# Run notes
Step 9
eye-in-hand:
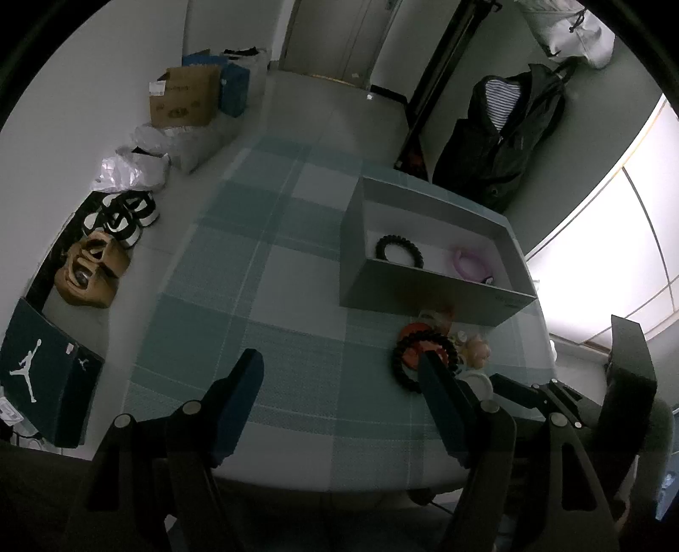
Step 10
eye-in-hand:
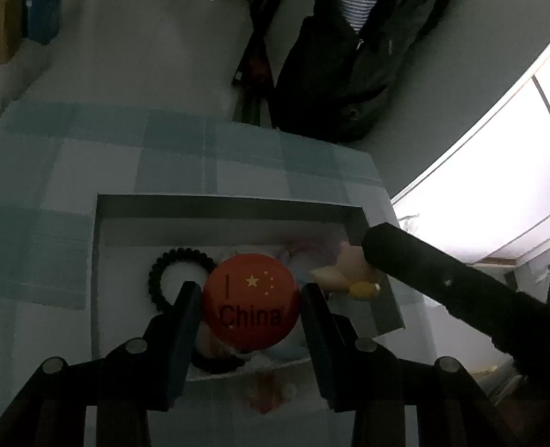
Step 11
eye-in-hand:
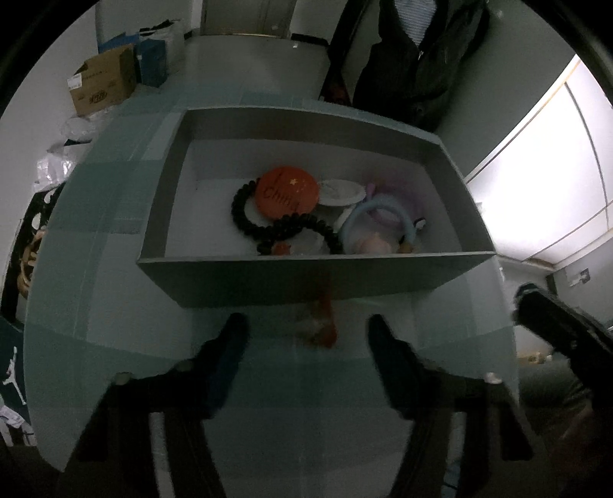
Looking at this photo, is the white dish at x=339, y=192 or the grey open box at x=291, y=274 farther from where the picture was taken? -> The white dish is farther.
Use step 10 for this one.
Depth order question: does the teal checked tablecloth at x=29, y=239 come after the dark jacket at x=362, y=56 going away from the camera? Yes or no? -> no
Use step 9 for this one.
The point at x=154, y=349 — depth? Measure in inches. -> That's 5.8 in.
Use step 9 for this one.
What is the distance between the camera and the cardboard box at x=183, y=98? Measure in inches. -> Close to 25.1 in.
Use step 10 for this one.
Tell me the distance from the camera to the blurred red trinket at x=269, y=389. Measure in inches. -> I'd estimate 6.4 in.
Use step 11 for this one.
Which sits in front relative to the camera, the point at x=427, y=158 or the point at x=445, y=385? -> Should be the point at x=445, y=385.
